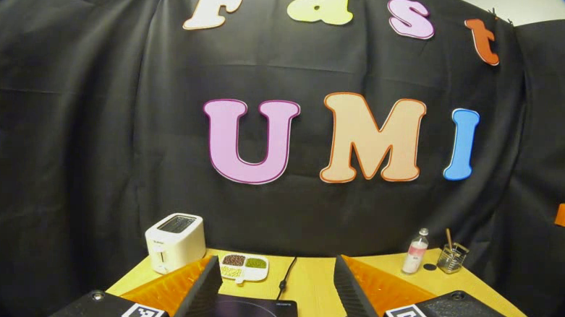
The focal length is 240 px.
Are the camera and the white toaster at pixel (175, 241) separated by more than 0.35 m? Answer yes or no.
yes
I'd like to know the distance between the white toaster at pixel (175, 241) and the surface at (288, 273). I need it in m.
0.349
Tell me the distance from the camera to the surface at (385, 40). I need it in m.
0.616
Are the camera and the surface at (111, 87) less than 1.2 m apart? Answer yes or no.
yes
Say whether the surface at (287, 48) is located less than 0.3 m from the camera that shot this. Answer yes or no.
no
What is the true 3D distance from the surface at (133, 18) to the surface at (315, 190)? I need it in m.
1.021
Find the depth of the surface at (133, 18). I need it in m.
0.604
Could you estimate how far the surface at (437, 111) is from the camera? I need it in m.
0.639
